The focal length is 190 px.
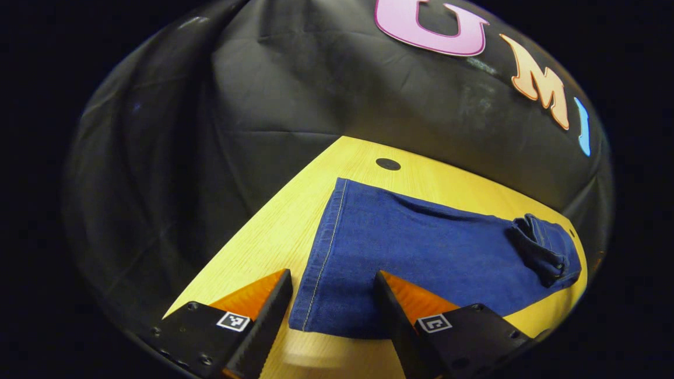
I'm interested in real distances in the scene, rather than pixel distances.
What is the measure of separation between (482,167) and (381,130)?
1.029ft

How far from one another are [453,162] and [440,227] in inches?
12.60

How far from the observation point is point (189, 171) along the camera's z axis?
394 mm

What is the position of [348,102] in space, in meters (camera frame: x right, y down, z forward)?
(0.029, -0.239, 0.403)

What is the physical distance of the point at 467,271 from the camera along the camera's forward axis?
145mm

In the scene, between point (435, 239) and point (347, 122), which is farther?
point (347, 122)

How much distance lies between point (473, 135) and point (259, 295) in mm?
535

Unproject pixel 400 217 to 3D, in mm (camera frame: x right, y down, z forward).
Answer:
(77, 38, 211)

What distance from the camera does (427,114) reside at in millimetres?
375

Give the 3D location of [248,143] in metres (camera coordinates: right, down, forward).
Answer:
(-0.253, -0.154, 0.474)

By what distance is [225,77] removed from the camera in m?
0.359

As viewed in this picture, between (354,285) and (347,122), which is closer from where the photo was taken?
(354,285)

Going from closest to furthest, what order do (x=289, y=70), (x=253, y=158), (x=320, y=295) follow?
(x=320, y=295)
(x=289, y=70)
(x=253, y=158)

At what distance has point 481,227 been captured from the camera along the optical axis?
210mm

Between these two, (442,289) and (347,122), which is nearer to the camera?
(442,289)

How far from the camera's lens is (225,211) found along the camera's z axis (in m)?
0.540

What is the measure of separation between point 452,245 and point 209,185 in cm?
61.0

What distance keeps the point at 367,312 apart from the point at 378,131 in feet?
1.421

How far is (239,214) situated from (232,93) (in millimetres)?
454

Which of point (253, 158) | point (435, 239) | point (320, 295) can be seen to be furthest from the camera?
point (253, 158)

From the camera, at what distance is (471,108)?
320 mm

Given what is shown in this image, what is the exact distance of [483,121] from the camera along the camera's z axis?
0.324m

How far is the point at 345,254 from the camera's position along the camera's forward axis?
0.511 ft
